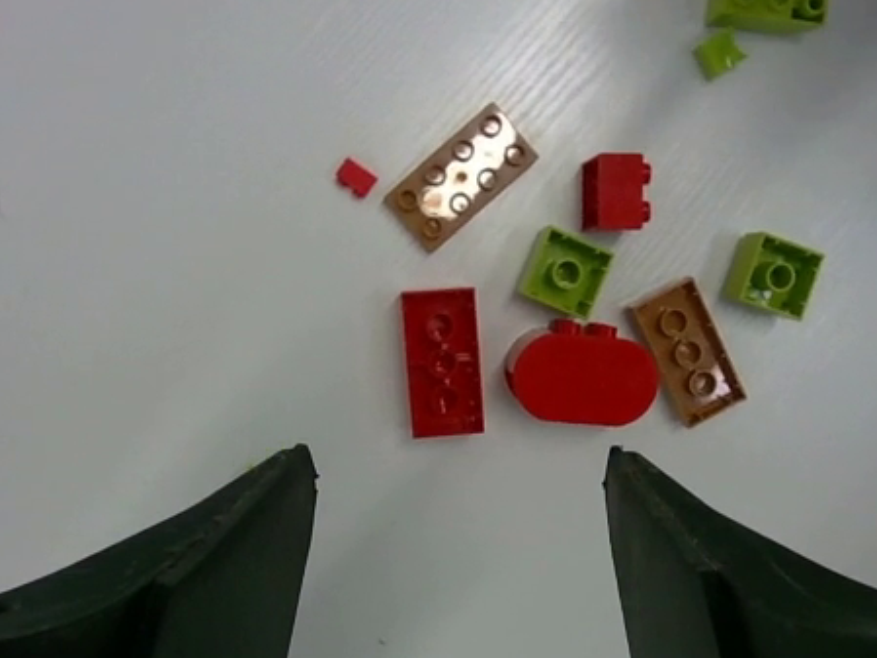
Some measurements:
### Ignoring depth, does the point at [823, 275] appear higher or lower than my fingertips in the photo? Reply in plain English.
In the photo, the point at [823, 275] appears higher than the fingertips.

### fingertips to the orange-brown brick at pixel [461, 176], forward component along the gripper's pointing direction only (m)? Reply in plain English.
Only counting the approach direction, the orange-brown brick at pixel [461, 176] is forward of the fingertip plane by 0.199 m.

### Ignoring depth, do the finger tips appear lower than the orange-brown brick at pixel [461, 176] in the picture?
Yes.

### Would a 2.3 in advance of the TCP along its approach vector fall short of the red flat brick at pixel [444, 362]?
Yes

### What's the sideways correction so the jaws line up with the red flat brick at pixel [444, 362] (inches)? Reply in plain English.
For the fingers to line up with the red flat brick at pixel [444, 362], the hand should shift 0.5 in to the left.

